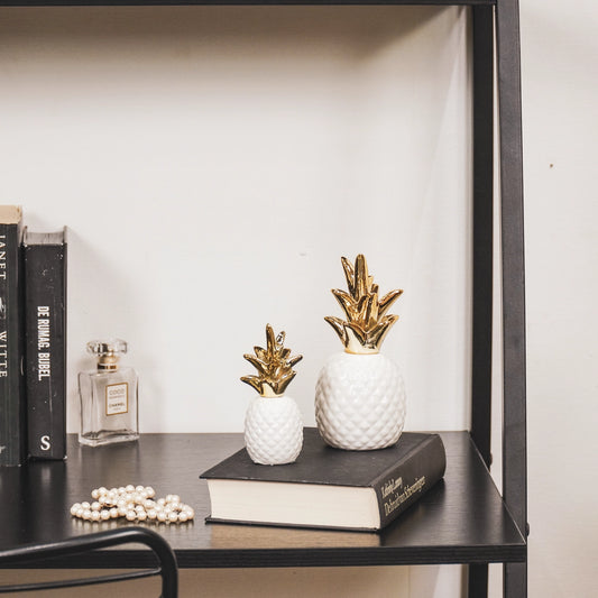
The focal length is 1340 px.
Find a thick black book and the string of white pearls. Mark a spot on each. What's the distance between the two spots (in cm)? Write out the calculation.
Thick black book: at (328, 484), depth: about 117.3 cm
String of white pearls: at (132, 506), depth: about 122.6 cm
Gap in the image plane: about 18.0 cm
Depth gap = 122.6 - 117.3 = 5.3 cm
Straight-line distance = sqrt(gap in the image plane^2 + depth gap^2) = sqrt(18.0^2 + 5.3^2) = 18.8 cm
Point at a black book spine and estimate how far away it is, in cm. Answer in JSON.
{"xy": [46, 348], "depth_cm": 135.5}
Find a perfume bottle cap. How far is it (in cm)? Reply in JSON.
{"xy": [108, 351], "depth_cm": 141.4}
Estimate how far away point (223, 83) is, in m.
1.472
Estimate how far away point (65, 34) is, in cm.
146.2
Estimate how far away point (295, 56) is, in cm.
147.0
